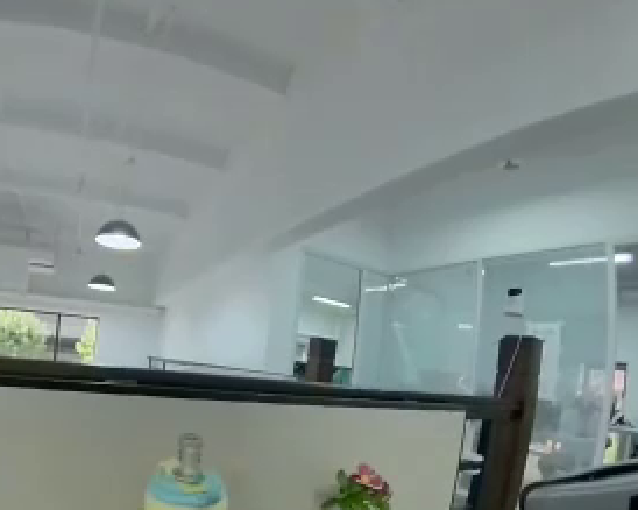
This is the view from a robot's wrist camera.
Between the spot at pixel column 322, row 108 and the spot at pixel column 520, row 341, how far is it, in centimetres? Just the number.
237
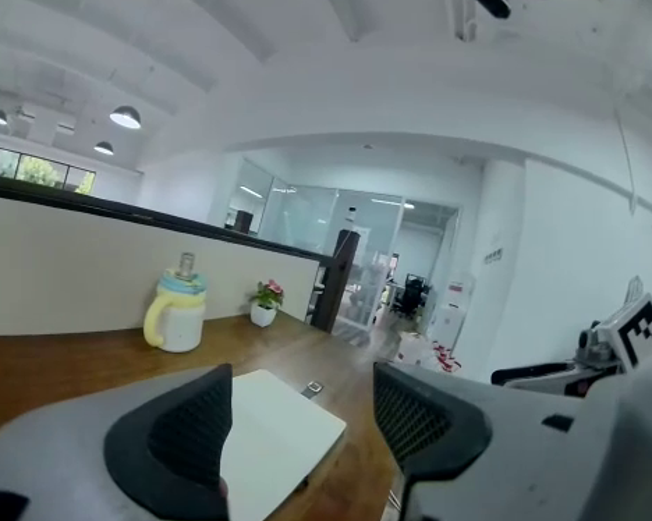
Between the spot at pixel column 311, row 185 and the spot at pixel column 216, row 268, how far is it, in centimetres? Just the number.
385
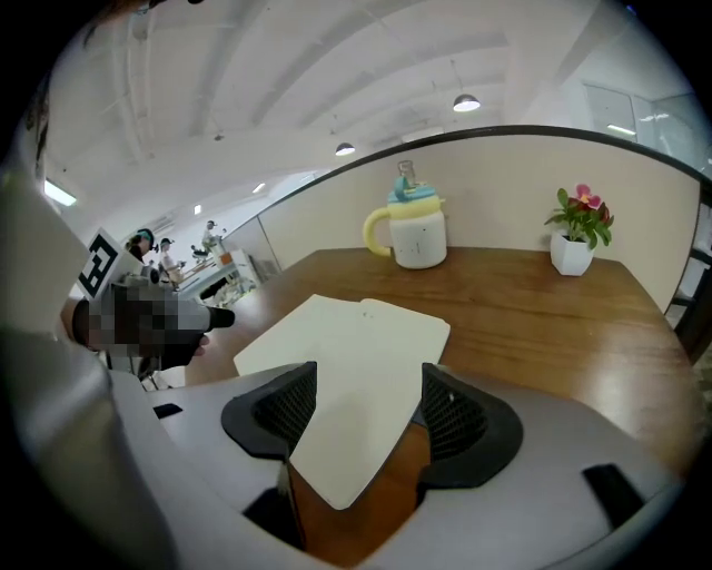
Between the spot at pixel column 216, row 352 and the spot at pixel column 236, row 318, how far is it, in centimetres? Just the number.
12
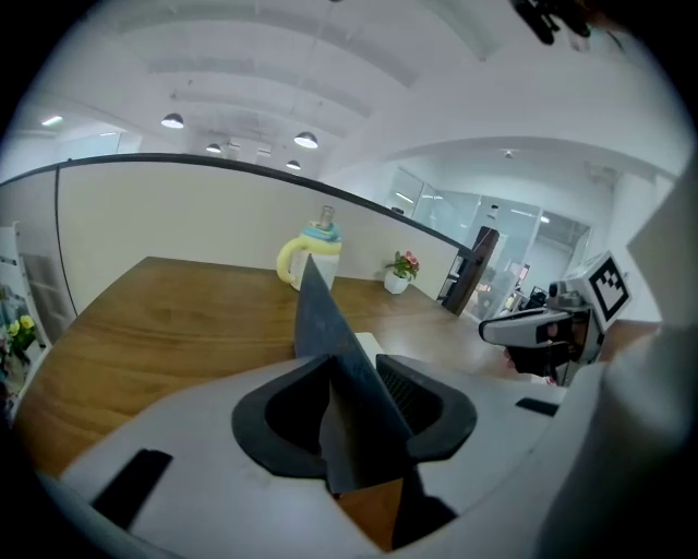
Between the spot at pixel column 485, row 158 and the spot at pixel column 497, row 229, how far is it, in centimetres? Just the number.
151
